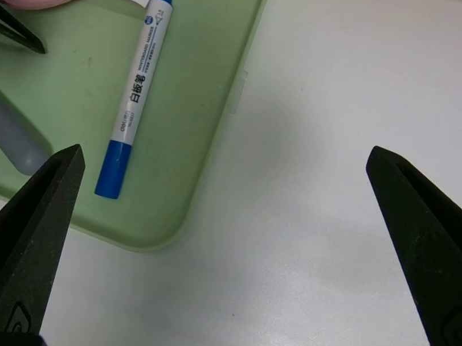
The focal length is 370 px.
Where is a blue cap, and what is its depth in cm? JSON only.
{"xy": [109, 184], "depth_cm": 24.7}
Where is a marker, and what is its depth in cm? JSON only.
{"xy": [159, 8], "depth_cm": 24.8}
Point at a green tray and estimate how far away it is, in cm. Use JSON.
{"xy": [61, 85], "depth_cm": 27.1}
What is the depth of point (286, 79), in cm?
25.2
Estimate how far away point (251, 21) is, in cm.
25.6
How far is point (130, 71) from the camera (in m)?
0.250
